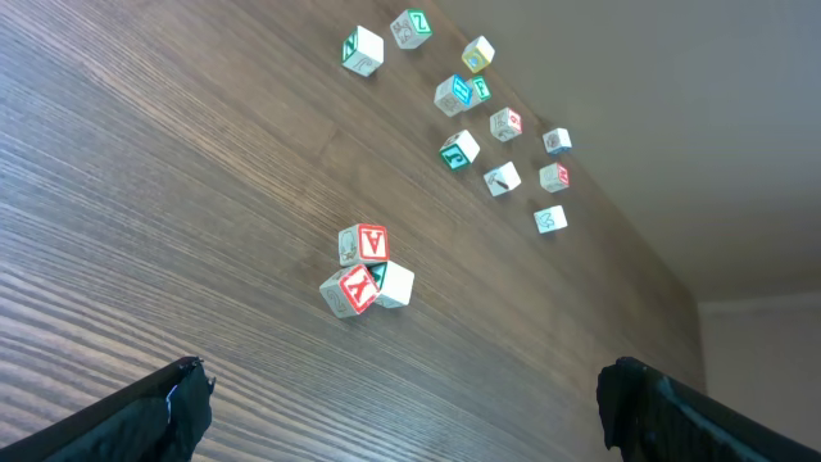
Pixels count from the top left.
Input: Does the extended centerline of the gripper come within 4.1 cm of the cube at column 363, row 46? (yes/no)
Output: no
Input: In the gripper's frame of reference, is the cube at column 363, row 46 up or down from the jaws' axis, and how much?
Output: up by 5.7 cm
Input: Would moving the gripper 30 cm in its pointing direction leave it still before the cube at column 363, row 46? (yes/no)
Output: yes
